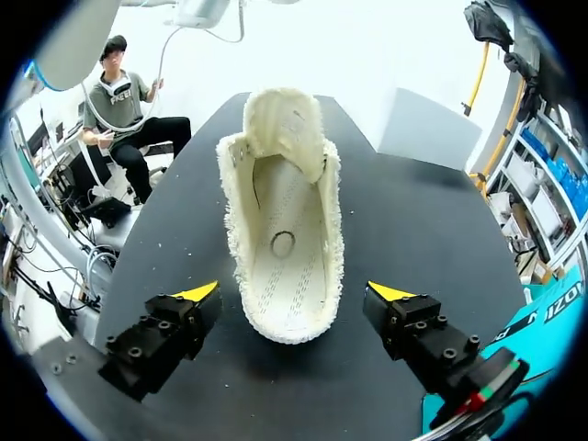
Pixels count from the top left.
I'm curious how wide the shoe near (286,221) is. Answer in centimeters. A rough figure will do.
8
Tell me how far into the scene the shoe near (286,221) sits, measured from the camera. Answer in centimeters. A rough figure will do.
20
